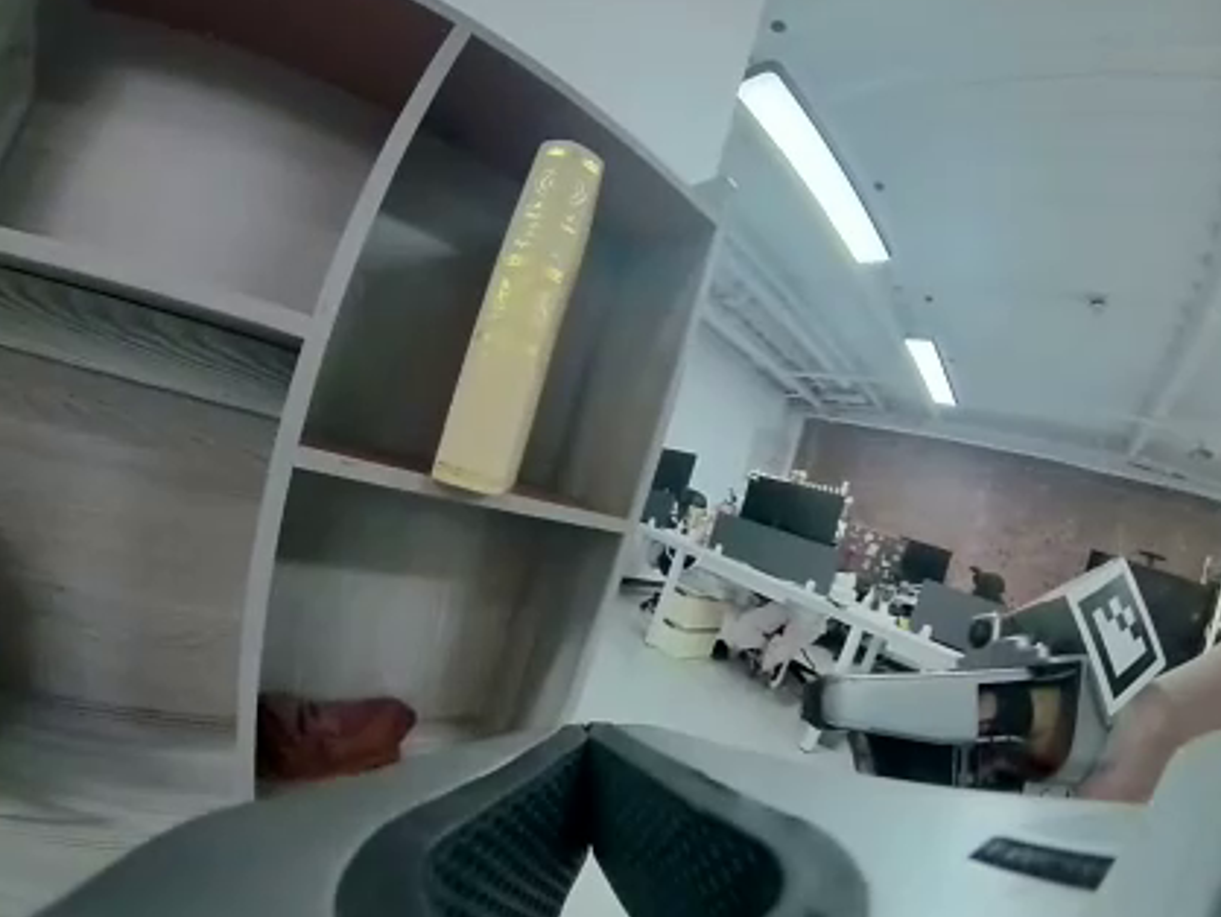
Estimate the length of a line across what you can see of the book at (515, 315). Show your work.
Physical size: about 4.8 cm
Endpoints: (481, 305), (560, 328)
Apparent size = sqrt((560 - 481)^2 + (328 - 305)^2) = 82 px
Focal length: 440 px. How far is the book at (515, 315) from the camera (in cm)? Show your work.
Depth = focal length * physical size / apparent size = 440 * 4.8 / 82 = 25.8 cm
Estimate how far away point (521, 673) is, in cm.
43.1
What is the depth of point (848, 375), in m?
4.023
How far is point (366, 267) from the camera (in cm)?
31.0
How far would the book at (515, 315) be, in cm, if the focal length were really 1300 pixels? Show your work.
Depth = focal length * physical size / apparent size = 1300 * 4.8 / 82 = 76.1 cm
